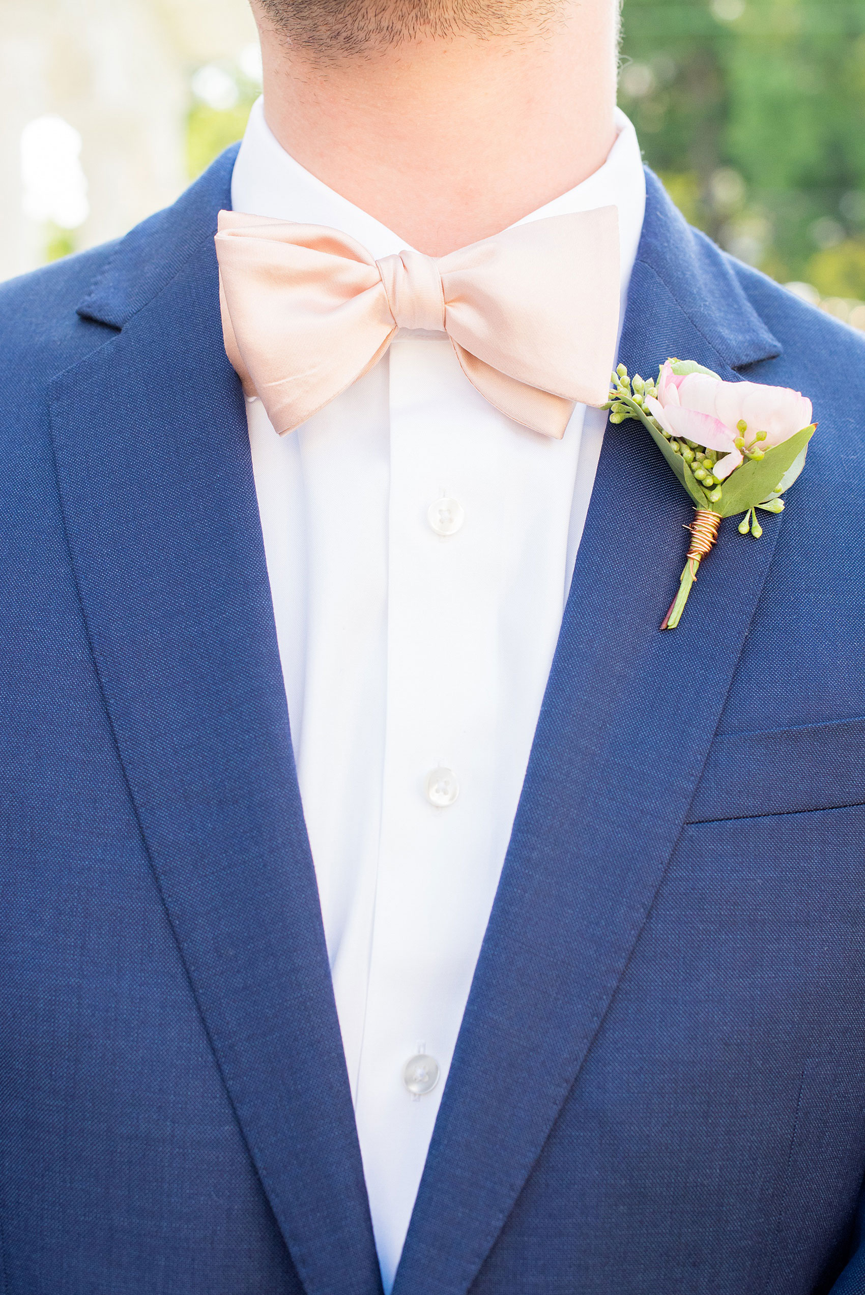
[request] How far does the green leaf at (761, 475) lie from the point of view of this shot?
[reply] 51 centimeters.
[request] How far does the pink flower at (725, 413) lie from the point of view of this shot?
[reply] 51 centimeters.
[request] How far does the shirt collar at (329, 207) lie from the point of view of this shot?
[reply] 56 centimeters.
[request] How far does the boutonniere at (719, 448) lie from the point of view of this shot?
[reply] 51 centimeters.
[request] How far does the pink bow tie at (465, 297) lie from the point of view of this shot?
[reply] 52 centimeters.
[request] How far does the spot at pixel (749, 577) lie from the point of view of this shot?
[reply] 51 centimeters.
